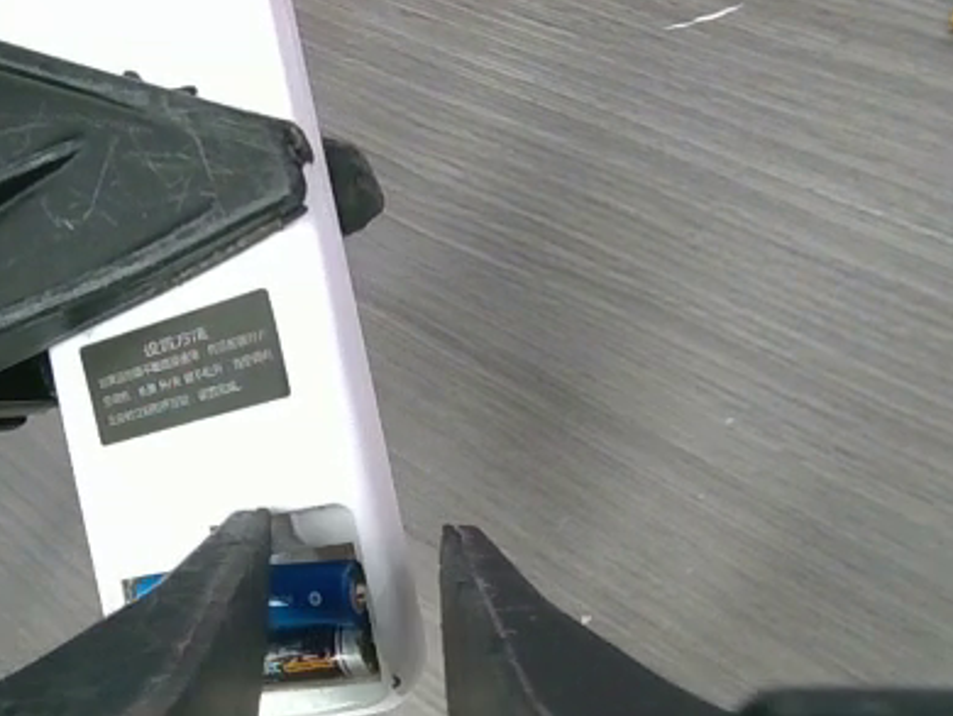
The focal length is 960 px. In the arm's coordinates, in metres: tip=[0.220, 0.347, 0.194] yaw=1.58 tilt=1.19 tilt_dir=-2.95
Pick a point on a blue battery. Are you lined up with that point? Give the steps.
Blue battery: pixel (311, 597)
Spot straight below the gripper: (352, 542)
Error right in the picture ~ -0.005 m
Error up in the picture ~ -0.009 m
Picture right, in the arm's axes = (cos(yaw), sin(yaw)) = (cos(1.58), sin(1.58)) = (-0.009, 1.000)
Picture up, in the arm's axes = (-sin(yaw), cos(yaw)) = (-1.000, -0.009)
Move = error right * picture right + error up * picture up = -0.005 * (-0.009, 1.000) + (-0.009) * (-1.000, -0.009) = (0.009, -0.005) m
New position = tip + move = (0.220, 0.347) + (0.009, -0.005) = (0.229, 0.342) m
Distance to move = sqrt(0.009**2 + (-0.005)**2) = 0.010 m
Lined up (within 0.02 m)? 0.010 < 0.02, so yes
